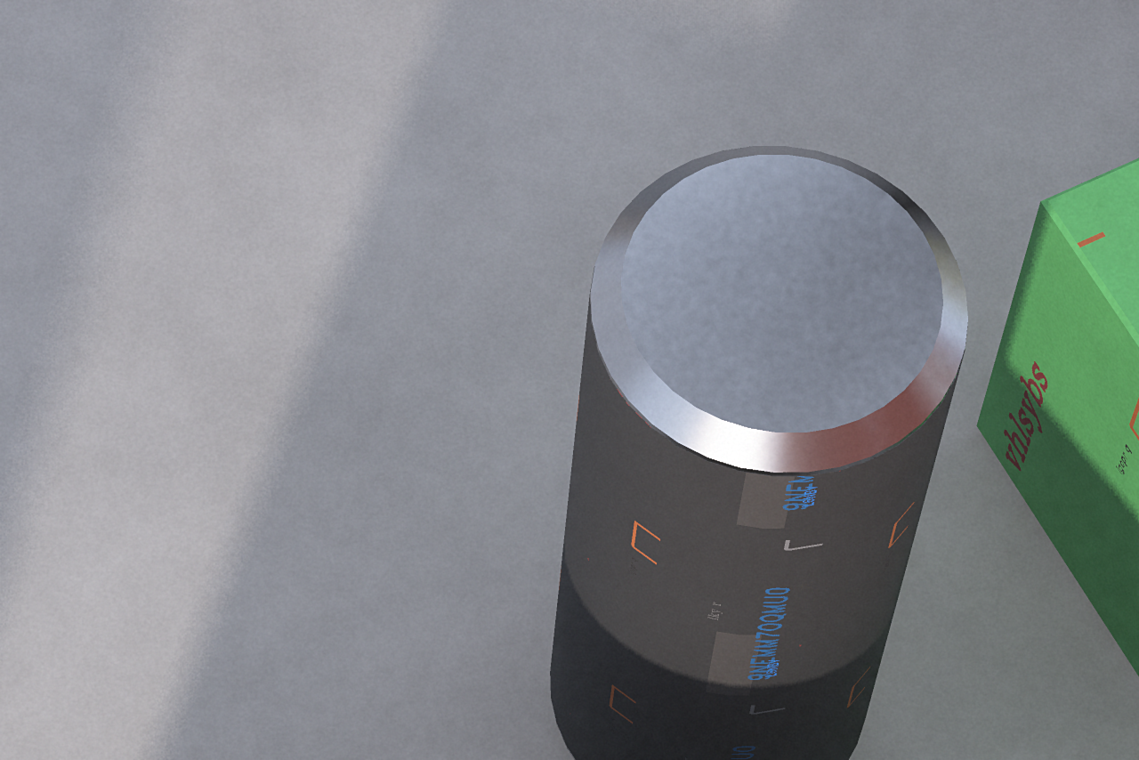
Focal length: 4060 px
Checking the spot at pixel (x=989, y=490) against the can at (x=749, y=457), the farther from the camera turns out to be the spot at pixel (x=989, y=490).
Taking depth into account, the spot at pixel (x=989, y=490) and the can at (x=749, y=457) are 15.6 centimeters apart.
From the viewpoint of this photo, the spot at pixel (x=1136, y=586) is 67.0 centimeters away.
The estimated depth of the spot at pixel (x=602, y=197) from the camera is 72.8 centimeters.
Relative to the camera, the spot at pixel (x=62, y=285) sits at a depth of 71.4 centimeters.
